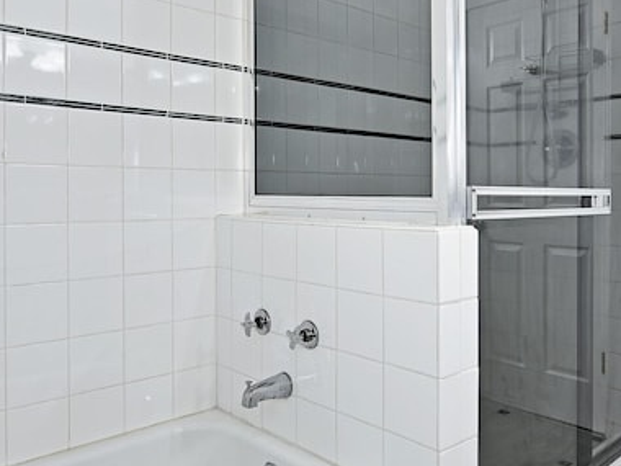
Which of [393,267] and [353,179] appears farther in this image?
[353,179]

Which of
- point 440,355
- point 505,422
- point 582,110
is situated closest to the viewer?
point 440,355

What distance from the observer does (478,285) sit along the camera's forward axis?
1.42m

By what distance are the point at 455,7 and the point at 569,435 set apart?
1337 millimetres

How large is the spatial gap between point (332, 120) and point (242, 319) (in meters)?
0.68

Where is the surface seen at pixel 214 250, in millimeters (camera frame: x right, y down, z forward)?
(-318, 58, 1975)

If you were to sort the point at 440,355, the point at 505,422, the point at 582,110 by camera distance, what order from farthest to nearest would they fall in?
the point at 582,110 → the point at 505,422 → the point at 440,355

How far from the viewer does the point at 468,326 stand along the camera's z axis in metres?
1.38

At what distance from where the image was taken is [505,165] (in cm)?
154

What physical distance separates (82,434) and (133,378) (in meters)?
0.20

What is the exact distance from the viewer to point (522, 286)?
1628 mm

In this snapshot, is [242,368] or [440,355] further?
[242,368]

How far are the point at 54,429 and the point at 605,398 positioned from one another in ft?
5.80

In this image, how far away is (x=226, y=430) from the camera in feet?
5.98

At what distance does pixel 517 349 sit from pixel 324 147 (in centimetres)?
77

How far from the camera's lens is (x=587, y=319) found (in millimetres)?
1953

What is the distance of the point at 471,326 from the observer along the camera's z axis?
4.58 feet

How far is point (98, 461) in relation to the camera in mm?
1659

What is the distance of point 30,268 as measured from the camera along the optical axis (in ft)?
5.18

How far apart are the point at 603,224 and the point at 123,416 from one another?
5.52 ft

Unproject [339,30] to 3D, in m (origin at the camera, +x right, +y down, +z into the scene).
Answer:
(0.08, -0.58, 1.65)

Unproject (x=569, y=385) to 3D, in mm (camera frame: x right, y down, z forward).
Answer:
(804, 469, 1856)
